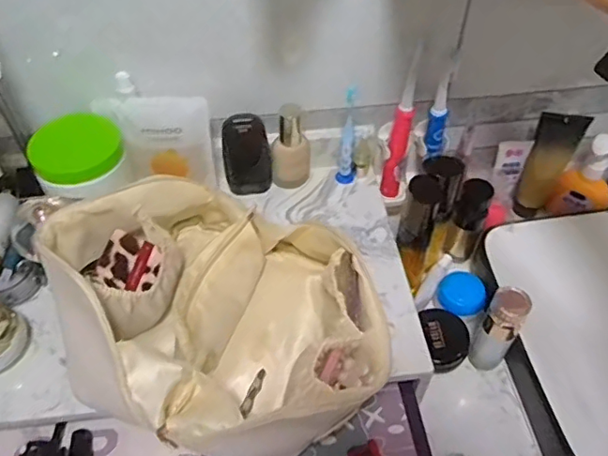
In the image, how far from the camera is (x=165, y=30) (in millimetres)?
552

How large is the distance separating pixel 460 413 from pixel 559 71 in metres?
0.461

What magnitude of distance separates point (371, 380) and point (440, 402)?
21.0 cm

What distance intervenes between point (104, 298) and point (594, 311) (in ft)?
1.968

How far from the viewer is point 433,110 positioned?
63.1 cm

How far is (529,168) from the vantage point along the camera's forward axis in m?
0.742

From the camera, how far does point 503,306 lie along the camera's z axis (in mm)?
548

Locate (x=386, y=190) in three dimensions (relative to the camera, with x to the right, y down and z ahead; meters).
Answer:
(0.106, -0.048, 0.719)

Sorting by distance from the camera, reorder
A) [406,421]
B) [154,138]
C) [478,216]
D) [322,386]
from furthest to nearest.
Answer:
[478,216], [154,138], [406,421], [322,386]

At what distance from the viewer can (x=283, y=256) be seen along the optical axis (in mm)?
604

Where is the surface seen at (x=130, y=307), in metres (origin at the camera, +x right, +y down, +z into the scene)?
(-0.161, 0.074, 0.509)

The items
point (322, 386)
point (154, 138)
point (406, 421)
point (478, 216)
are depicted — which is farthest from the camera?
point (478, 216)

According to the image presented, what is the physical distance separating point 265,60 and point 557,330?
0.463 m

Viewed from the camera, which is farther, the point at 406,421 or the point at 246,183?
the point at 246,183

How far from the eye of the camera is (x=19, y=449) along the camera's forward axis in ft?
1.590

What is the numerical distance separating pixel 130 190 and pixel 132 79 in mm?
126

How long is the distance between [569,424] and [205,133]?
0.477m

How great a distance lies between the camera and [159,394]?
46.2 centimetres

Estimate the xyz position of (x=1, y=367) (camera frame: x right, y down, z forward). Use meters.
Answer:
(-0.288, 0.133, 0.521)

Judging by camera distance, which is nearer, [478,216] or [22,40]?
[22,40]

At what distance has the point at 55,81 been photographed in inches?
21.96

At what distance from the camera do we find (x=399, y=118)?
0.654 m

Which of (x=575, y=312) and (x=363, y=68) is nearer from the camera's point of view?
(x=363, y=68)
